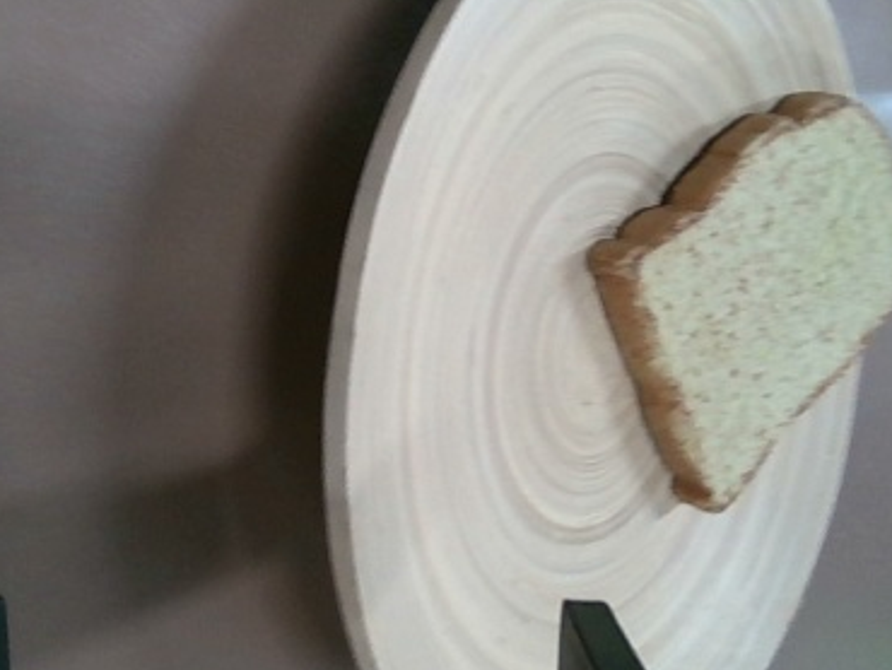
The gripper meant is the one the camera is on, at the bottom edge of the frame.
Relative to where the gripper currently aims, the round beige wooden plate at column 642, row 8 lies 10.5 cm right and 14.3 cm up.
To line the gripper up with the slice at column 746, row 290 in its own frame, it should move 15.5 cm right and 5.1 cm up.
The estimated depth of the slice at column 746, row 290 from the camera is 33.4 cm.
